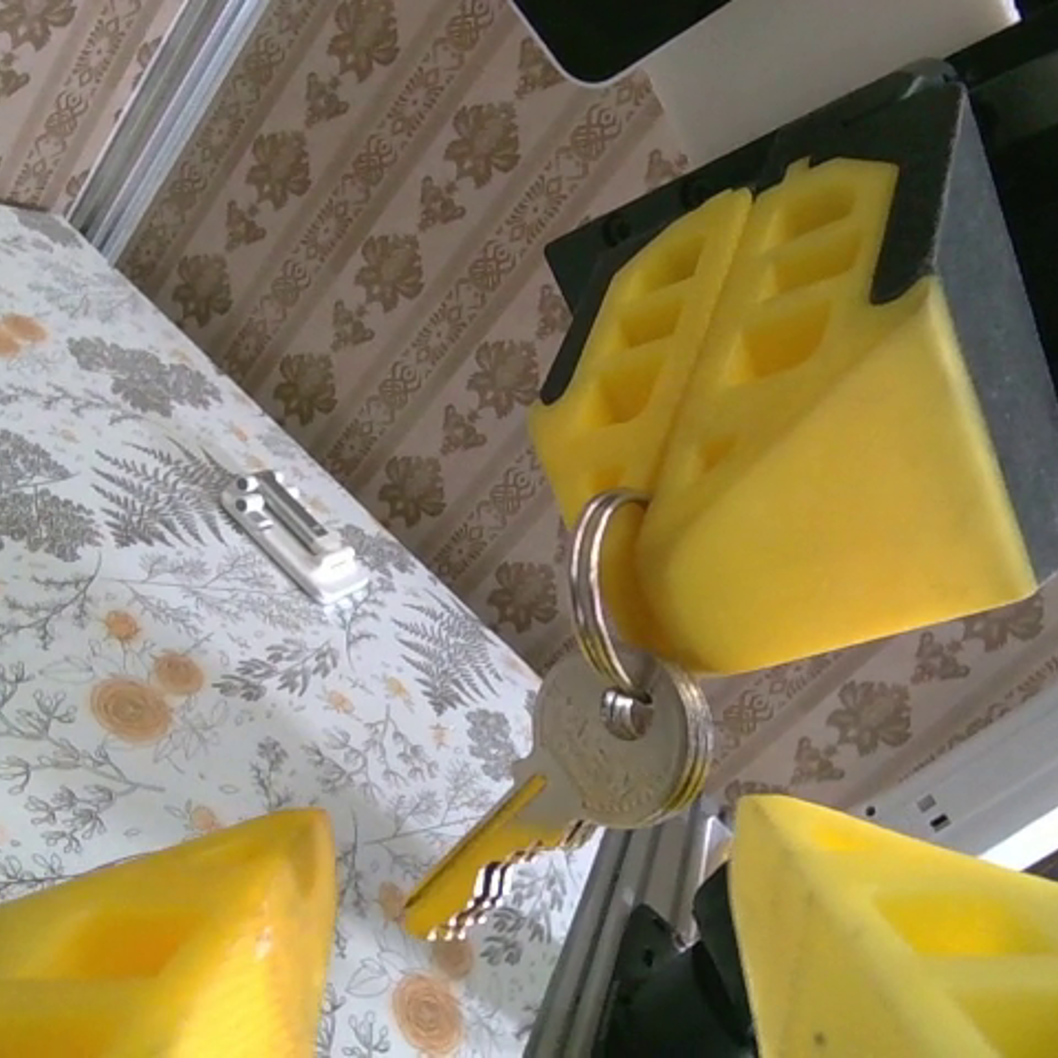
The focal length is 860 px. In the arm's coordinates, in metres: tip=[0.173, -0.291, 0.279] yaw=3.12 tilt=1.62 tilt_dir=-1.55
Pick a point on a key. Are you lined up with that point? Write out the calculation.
Key: pixel (587, 776)
Going straight down, the gripper lands at: (535, 844)
Error right in the picture ≈ -0.005 m (as if seen from straight overhead; perspective puts the point's pixel right of the landing spot)
Error up in the picture ≈ -0.008 m (as if seen from straight overhead; perspective puts the point's pixel above the landing spot)
Picture right, in the arm's axes = (cos(yaw), sin(yaw)) = (cos(3.12), sin(3.12)) = (-1.000, 0.022)
Picture up, in the arm's axes = (-sin(yaw), cos(yaw)) = (-0.022, -1.000)
Move = error right · picture right + error up · picture up = -0.005 · (-1.000, 0.022) + (-0.008) · (-0.022, -1.000) = (0.005, 0.008) m
Goal = tip + move = (0.173, -0.291) + (0.005, 0.008) = (0.178, -0.283) m
Distance to move = √(0.005² + 0.008²) = 0.009 m
Lined up (within 0.02 m)? 0.009 < 0.02, so yes
